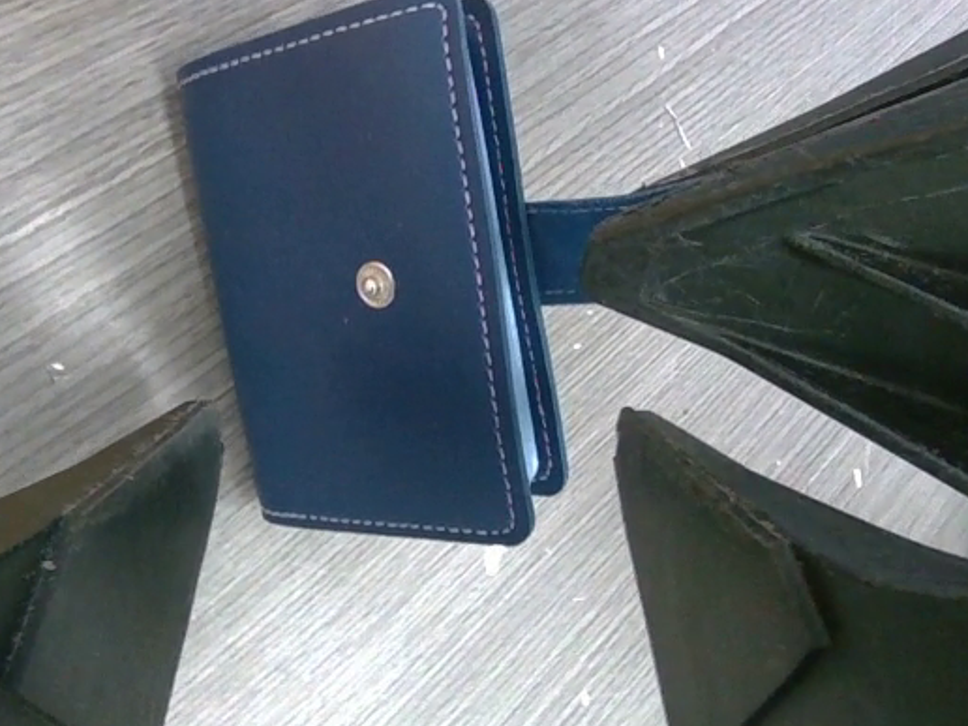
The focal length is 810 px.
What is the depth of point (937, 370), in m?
0.120
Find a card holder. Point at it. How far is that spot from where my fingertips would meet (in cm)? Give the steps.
Where the fingertips would meet: pixel (412, 420), depth: about 14.9 cm
Card holder: pixel (349, 117), depth: about 15.6 cm
Ahead = object depth - fingertip depth = 15.6 - 14.9 = 0.7 cm
Right of the fingertips: about -1.2 cm
Down from the fingertips: about -5.7 cm
Total distance = sqrt(ahead^2 + right^2 + down^2) = sqrt(0.7^2 + (-1.2)^2 + (-5.7)^2) = 5.9 cm
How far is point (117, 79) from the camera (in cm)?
18.0
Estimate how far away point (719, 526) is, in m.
0.097
